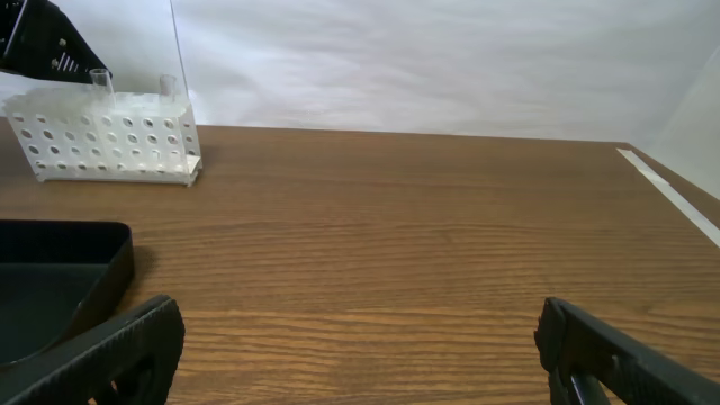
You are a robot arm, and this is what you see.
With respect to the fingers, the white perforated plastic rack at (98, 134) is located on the left.
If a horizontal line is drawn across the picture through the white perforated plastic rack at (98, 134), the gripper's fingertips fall below it.
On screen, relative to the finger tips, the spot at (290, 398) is lower.
